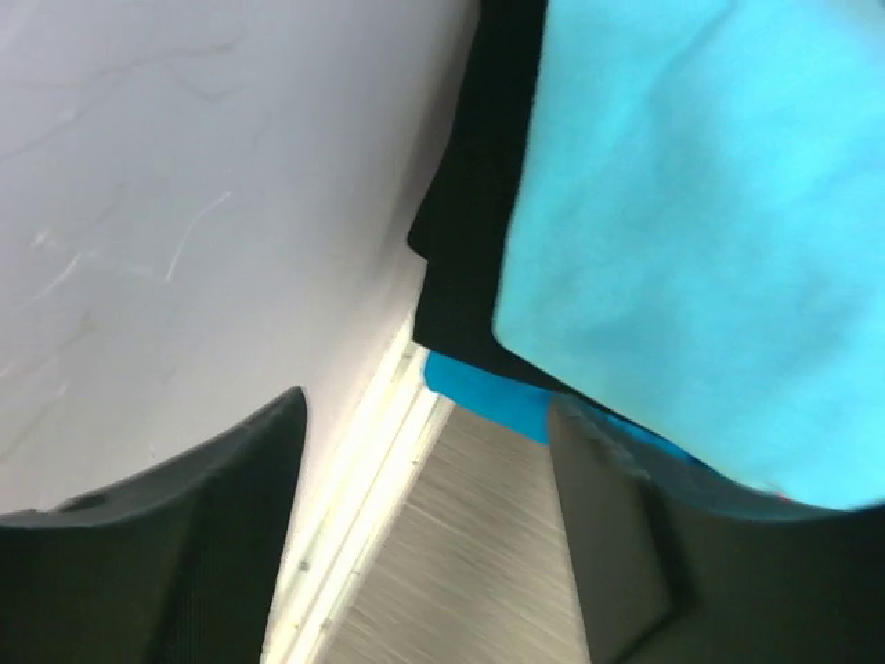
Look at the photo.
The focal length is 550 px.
If the image were mistakenly rotated 180 degrees, which side of centre would the turquoise shirt located at (x=719, y=235) land on, left or right?
left

Which way should the turquoise shirt located at (x=719, y=235) slide to get closer to the centre of the photo, left or right?
left

